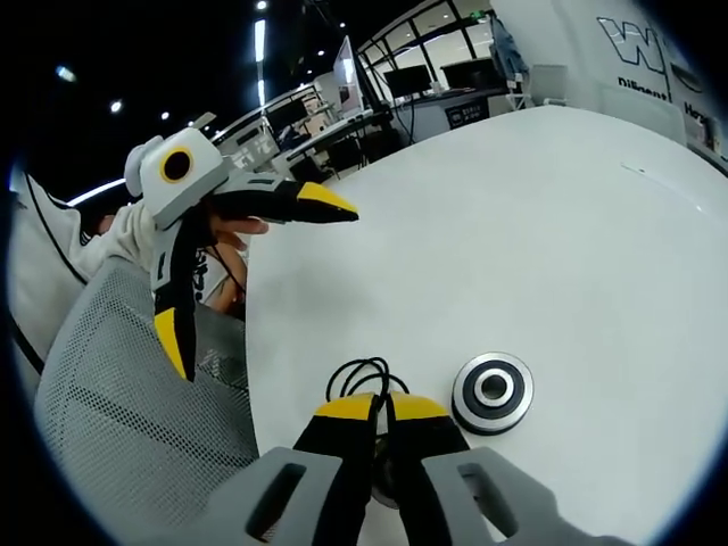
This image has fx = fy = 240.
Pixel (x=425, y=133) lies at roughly 1.97 m from the camera.
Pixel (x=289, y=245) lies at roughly 0.35 m from the camera.
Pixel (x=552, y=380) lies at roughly 0.10 m from the camera.
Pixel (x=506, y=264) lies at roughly 0.17 m from the camera.
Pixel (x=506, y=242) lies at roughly 0.18 m from the camera.
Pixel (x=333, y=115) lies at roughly 3.80 m from the camera.
